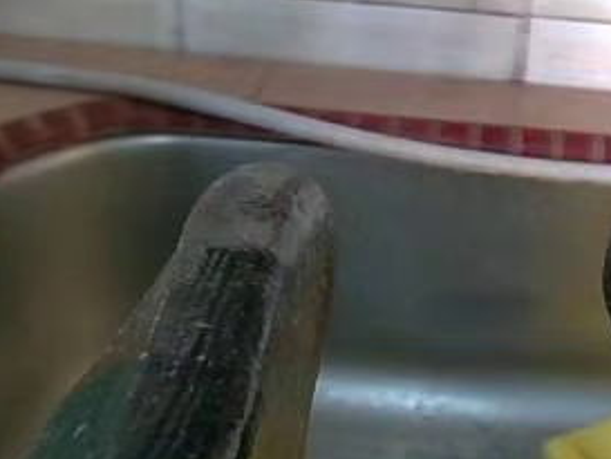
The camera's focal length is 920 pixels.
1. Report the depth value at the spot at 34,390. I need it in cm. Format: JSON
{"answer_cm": 42.2}
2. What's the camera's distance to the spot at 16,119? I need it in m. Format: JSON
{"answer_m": 0.425}
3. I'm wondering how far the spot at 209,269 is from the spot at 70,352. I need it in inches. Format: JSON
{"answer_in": 14.9}
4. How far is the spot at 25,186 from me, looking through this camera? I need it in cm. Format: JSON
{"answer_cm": 40.6}
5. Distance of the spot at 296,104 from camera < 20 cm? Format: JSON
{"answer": false}
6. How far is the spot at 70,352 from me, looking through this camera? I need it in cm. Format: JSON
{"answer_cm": 43.7}
